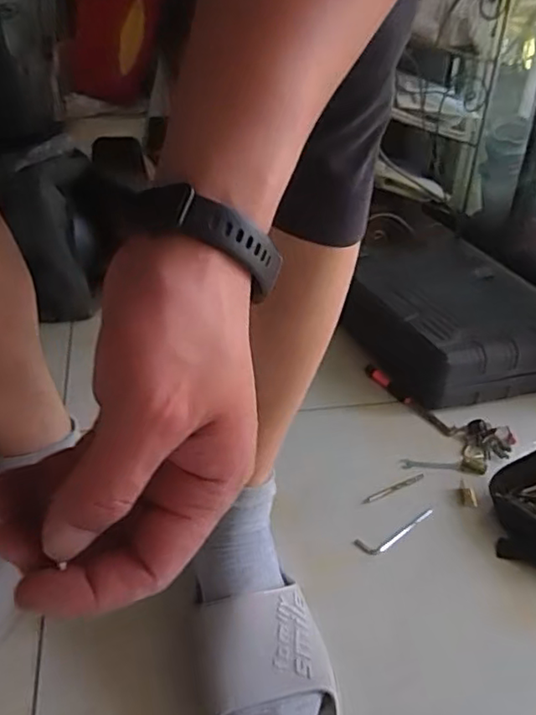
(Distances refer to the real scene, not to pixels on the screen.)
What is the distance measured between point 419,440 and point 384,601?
11.46 inches

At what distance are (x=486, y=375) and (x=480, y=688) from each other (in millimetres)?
424

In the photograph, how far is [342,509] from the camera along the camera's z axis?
69.9cm

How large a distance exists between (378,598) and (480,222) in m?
1.013

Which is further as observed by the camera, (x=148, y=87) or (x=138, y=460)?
(x=148, y=87)

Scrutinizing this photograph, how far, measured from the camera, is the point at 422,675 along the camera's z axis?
55.5 cm

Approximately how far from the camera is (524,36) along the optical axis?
164.2cm

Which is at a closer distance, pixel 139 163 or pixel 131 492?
pixel 131 492

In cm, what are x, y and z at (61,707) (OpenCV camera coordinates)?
(-16.9, 28.6, 50.4)

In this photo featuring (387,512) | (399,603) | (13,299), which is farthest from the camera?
(387,512)

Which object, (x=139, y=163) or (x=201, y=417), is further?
(x=139, y=163)

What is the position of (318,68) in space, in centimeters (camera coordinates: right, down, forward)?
(2.0, -11.5, 23.7)

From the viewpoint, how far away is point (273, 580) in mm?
548

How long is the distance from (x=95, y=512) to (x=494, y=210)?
1299 mm

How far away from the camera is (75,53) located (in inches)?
69.29

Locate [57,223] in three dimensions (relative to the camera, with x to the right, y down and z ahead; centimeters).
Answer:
(-33.9, -21.7, 96.8)

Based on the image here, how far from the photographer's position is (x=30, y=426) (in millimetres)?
551

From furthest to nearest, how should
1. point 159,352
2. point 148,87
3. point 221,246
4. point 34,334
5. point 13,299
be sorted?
point 148,87
point 34,334
point 13,299
point 221,246
point 159,352

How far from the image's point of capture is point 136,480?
205 millimetres

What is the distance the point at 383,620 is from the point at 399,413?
1.177ft

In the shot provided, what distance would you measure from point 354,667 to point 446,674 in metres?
0.084

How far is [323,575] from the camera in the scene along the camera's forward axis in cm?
62.1

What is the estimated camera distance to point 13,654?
0.535 m
